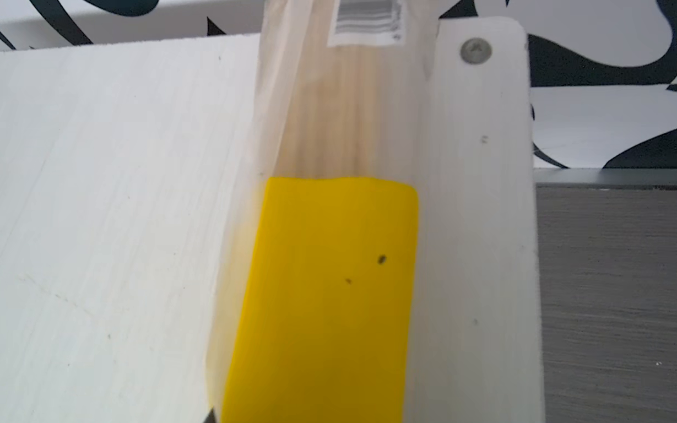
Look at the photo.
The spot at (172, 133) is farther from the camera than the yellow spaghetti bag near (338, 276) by 3.9 in.
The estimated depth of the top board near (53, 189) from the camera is 7.1 in.
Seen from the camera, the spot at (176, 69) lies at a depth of 7.8 in.
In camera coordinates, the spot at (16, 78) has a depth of 8.7 in.
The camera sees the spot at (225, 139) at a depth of 6.9 in.
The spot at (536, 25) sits 14.1 in from the camera.
